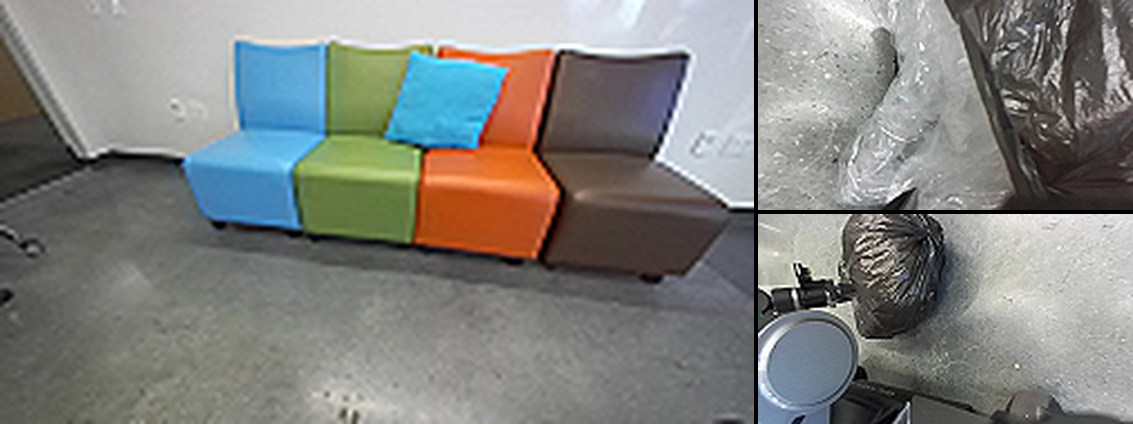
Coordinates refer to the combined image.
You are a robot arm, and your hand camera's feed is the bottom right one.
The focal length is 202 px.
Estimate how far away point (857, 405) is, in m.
0.355
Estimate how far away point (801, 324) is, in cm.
30.3
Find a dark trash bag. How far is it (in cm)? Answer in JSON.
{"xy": [895, 275], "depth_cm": 38.2}
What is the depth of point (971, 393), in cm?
46.3
